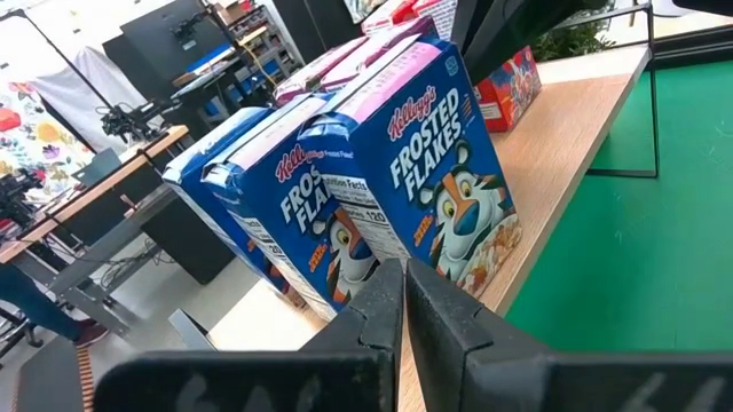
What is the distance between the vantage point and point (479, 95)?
0.985ft

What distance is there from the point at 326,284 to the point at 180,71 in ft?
10.677

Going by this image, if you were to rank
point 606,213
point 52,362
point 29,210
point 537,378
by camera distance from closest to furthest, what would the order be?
point 537,378 < point 606,213 < point 29,210 < point 52,362

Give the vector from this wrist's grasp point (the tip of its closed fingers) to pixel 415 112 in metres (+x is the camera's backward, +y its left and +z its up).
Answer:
(-0.049, -0.009, 0.060)

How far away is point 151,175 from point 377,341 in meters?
2.840

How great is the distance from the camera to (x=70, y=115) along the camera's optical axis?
314.7 centimetres

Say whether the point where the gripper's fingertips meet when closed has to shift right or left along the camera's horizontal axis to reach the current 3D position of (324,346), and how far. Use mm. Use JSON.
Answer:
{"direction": "left", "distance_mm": 17}

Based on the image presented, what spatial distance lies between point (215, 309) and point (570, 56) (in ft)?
6.961

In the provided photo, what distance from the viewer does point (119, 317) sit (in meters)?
2.532

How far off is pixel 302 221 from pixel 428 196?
62 millimetres

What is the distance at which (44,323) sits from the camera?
7.668 feet

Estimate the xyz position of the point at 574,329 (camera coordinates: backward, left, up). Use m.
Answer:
(-0.312, -0.173, -0.101)

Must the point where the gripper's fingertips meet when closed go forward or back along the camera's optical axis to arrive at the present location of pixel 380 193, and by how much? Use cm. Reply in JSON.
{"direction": "forward", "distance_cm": 4.6}

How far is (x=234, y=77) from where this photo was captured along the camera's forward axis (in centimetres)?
331.7

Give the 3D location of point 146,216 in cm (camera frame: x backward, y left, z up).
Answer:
(-219.7, 133.4, -4.5)

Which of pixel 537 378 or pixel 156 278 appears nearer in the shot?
pixel 537 378

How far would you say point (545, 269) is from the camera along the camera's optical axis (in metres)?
0.369

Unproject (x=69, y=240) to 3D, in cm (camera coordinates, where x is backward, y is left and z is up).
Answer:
(-256.7, 210.2, -22.1)

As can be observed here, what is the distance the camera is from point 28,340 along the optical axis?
291.6 cm

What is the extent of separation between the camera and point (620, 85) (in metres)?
0.290

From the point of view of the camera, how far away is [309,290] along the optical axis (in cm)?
19.8

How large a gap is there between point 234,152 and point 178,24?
10.731ft

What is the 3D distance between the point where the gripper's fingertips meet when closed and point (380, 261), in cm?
10.0

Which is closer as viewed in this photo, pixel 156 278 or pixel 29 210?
pixel 29 210

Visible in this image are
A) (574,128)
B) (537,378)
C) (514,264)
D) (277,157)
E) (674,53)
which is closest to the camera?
(537,378)

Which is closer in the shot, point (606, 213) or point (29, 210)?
point (606, 213)

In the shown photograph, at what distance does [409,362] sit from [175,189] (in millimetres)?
163
